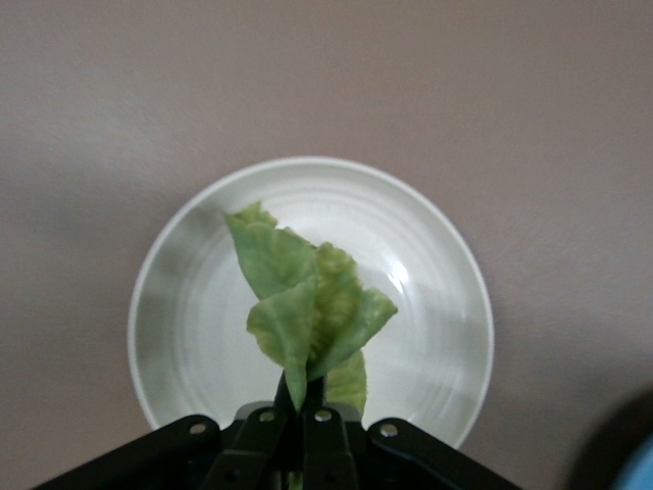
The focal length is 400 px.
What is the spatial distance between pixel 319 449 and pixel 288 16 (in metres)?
0.232

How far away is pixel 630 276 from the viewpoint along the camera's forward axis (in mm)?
231

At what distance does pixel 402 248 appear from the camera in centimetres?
22.7

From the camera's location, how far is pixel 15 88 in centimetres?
23.8

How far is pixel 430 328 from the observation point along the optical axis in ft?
0.741

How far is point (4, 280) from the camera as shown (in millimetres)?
241

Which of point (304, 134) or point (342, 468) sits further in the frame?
point (304, 134)

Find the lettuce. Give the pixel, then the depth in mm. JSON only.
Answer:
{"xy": [306, 306], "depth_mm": 136}

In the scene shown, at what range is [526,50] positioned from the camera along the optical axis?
0.752 ft

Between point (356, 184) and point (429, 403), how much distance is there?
13.1 centimetres

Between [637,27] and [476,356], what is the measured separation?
0.211m

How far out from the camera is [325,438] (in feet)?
0.336

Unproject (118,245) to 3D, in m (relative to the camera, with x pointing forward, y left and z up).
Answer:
(0.239, 0.128, 0.002)

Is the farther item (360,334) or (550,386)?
(550,386)

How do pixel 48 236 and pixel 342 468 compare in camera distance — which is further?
pixel 48 236

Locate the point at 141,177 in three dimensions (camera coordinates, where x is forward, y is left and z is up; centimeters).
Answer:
(23.7, 11.4, 4.4)

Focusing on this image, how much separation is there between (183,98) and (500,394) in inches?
10.22

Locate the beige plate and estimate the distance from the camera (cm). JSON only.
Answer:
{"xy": [429, 265], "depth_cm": 22.6}

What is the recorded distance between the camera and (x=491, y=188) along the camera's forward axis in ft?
0.759
